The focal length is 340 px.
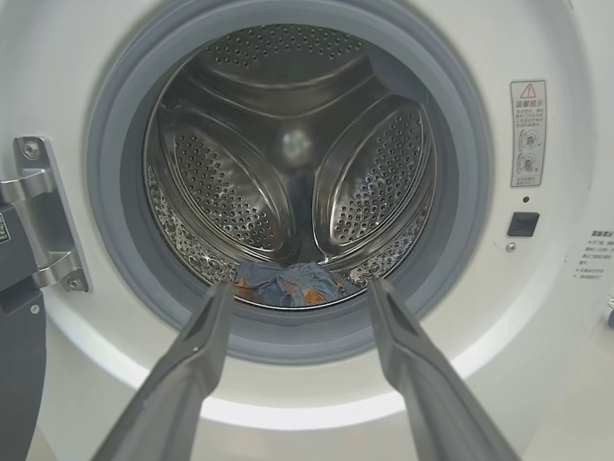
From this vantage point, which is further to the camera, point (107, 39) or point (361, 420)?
point (361, 420)

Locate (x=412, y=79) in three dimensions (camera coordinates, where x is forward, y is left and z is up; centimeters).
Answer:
(26.7, -7.9, 11.3)

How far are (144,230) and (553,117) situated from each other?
330 mm

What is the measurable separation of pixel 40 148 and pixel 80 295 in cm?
13.4

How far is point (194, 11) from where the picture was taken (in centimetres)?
22.7

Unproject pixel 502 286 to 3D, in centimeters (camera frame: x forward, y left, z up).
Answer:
(29.7, -16.7, -4.8)

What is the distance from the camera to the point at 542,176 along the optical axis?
0.264 m

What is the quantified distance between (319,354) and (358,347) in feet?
0.132

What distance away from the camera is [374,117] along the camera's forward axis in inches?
21.89

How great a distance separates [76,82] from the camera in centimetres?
23.7

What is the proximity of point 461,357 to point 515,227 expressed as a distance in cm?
13.4

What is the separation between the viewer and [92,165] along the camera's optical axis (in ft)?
0.847

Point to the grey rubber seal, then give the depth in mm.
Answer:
(125, 264), 295 mm

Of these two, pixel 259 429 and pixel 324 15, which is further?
pixel 259 429

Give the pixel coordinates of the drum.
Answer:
[295,145]

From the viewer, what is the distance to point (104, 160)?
25.8cm

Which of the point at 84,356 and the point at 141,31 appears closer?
the point at 141,31

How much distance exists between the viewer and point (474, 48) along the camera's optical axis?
0.234 m

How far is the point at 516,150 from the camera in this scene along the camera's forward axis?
25.8 cm
